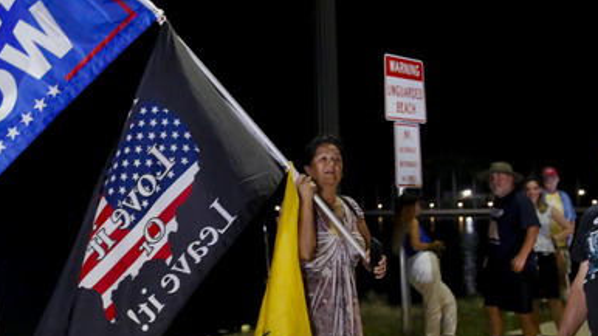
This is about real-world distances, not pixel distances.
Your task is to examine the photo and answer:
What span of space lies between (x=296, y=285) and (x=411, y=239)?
581cm

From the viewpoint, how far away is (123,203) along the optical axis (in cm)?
438

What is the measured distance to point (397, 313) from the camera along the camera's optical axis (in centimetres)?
1252

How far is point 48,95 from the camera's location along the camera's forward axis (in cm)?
450

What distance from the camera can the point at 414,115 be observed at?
1078 centimetres

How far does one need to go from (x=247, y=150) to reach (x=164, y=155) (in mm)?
396

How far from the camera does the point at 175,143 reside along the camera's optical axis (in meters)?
4.47

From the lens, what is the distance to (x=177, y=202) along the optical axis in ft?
14.5

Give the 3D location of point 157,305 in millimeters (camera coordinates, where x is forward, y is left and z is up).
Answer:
(4300, 640, -623)

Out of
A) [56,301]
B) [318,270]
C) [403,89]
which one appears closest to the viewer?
[56,301]

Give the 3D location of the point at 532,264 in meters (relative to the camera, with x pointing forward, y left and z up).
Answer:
(9.46, -2.32, -0.96)

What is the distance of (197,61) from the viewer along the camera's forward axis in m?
4.59

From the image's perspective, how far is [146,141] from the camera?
4.44m

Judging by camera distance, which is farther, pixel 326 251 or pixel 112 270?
pixel 326 251

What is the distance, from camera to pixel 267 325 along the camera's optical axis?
472 centimetres

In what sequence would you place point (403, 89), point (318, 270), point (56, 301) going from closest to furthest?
point (56, 301) → point (318, 270) → point (403, 89)

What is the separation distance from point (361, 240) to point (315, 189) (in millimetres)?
552

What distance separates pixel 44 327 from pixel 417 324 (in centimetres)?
818

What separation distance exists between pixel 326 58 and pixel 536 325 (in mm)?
3439

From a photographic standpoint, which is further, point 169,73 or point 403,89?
point 403,89

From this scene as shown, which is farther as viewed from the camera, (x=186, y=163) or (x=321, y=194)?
(x=321, y=194)

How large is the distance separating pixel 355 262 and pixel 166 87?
1.49m

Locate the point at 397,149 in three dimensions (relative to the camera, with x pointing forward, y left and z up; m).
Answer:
(10.59, -1.09, 0.21)
